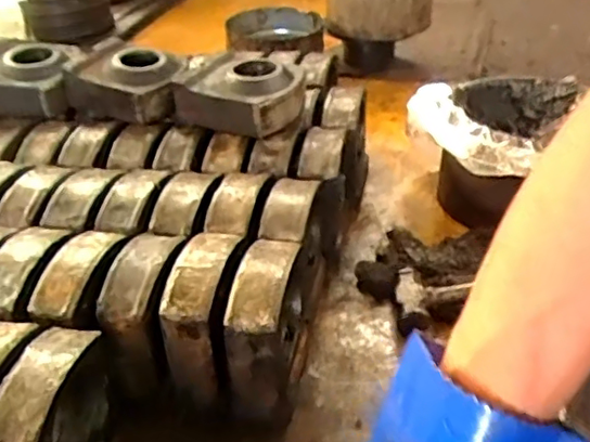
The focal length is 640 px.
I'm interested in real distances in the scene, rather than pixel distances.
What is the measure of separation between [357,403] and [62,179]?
54.8 cm

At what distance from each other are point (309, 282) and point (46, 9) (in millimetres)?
1590

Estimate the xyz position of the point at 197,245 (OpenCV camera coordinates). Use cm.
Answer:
(-12.0, 3.0, 78.2)

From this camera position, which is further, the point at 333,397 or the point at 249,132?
the point at 249,132

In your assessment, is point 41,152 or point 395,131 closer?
point 41,152

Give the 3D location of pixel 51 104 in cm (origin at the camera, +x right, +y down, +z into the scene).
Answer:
(-44.1, -21.1, 114.3)

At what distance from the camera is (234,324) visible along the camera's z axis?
693 millimetres

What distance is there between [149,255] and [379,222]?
1.697 feet

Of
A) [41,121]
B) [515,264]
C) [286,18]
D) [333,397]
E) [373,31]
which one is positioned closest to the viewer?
[515,264]

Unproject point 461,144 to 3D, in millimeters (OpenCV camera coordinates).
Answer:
(264, -121, 1026)

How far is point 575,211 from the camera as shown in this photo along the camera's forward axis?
0.31 m

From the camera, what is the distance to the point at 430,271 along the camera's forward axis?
97.0 centimetres

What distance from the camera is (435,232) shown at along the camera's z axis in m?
1.12

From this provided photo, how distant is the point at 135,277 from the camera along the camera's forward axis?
74.4 centimetres

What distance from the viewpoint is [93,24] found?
2.21 m

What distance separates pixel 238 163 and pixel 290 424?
1.407ft

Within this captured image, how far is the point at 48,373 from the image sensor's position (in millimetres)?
616

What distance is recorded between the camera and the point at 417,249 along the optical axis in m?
1.06

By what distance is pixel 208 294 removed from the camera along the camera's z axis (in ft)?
2.36

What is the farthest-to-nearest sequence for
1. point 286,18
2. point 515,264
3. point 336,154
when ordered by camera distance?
point 286,18, point 336,154, point 515,264

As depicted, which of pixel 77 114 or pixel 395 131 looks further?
pixel 395 131

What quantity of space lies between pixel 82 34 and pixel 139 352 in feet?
5.81

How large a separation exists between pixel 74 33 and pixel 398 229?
1581 millimetres
